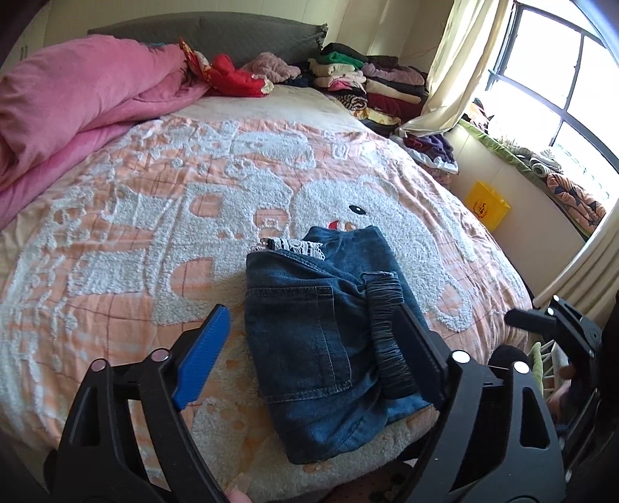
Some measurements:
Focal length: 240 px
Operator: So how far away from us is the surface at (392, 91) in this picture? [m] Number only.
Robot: 1.473
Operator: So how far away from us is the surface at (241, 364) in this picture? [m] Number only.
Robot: 0.184
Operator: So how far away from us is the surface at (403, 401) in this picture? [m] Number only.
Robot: 0.180
